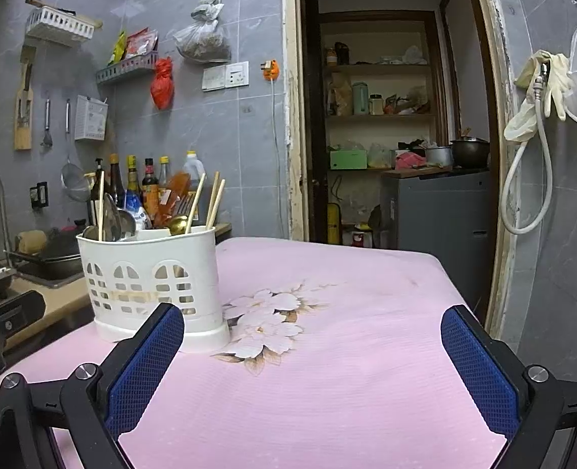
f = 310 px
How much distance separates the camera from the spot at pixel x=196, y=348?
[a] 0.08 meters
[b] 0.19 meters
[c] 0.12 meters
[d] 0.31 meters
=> [d]
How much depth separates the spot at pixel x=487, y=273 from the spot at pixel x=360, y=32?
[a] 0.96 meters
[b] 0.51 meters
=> [a]
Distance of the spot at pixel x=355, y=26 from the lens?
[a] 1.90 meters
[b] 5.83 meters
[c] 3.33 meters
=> [a]
